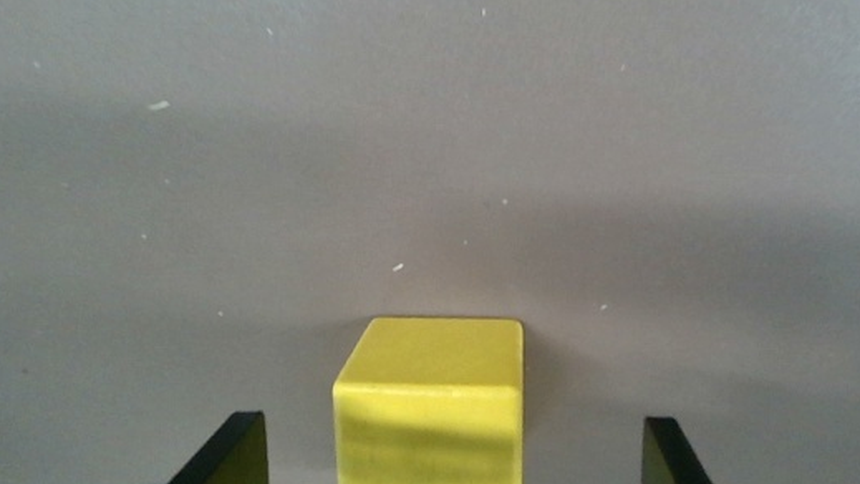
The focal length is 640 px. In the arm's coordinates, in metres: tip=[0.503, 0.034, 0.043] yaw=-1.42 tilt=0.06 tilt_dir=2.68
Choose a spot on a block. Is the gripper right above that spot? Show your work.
Block: pixel (428, 431)
Going straight down, the gripper lands at: (461, 427)
Offset right in the picture ≈ -0.009 m
Offset up in the picture ≈ -0.002 m
Picture right, in the arm's axes = (cos(yaw), sin(yaw)) = (cos(-1.42), sin(-1.42)) = (0.150, -0.989)
Picture up, in the arm's axes = (-sin(yaw), cos(yaw)) = (0.989, 0.150)
Move = offset right · picture right + offset up · picture up = -0.009 · (0.150, -0.989) + (-0.002) · (0.989, 0.150) = (-0.003, 0.009) m
Goal = tip + move = (0.503, 0.034) + (-0.003, 0.009) = (0.500, 0.043) m
Distance to move = √((-0.003)² + 0.009²) = 0.009 m
Lined up (within 0.02 m)? 0.009 < 0.02, so yes
